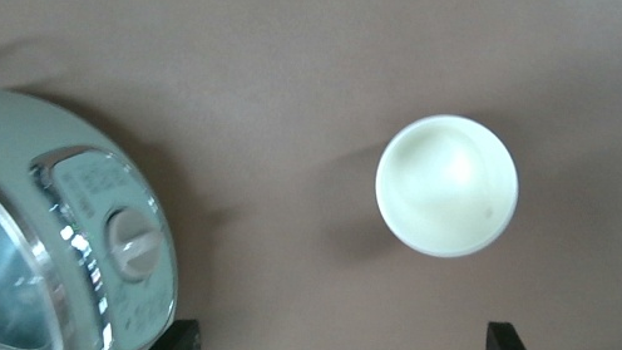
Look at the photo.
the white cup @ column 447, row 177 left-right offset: Right 0.056 m
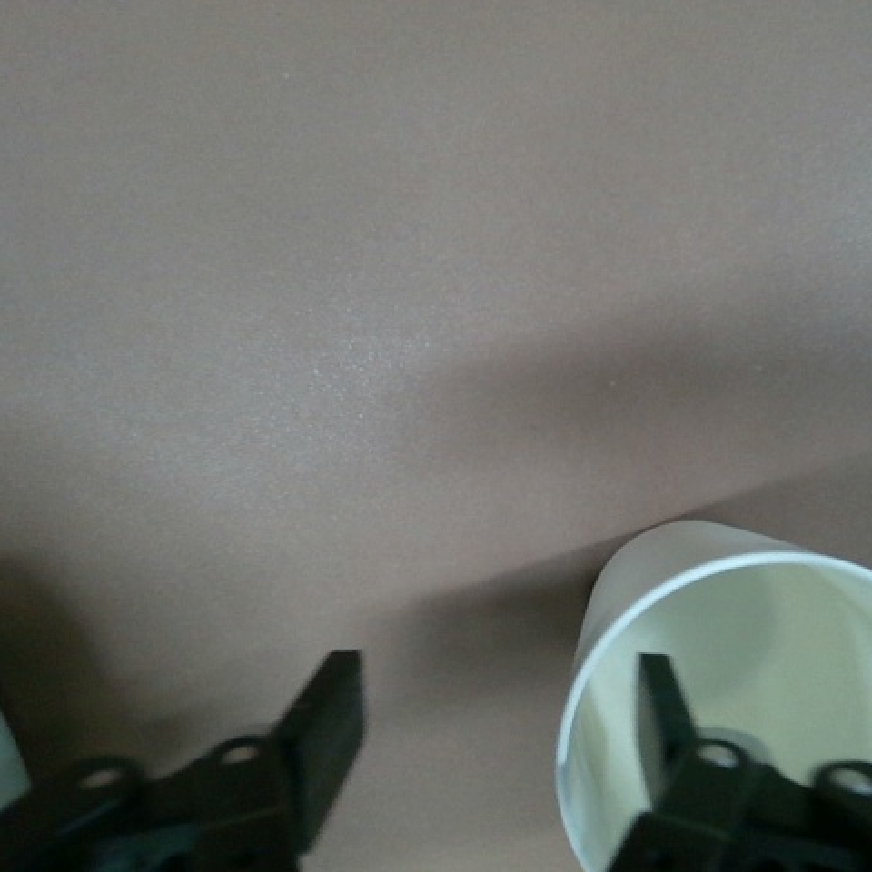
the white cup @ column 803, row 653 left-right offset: Right 0.085 m
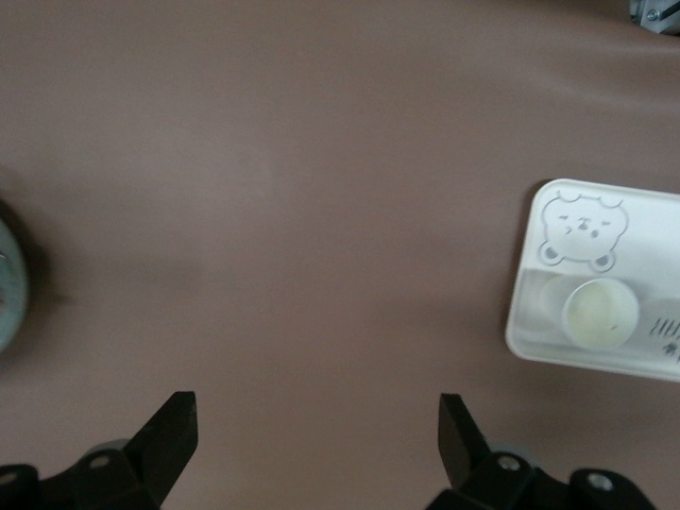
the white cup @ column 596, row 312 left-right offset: Right 0.276 m
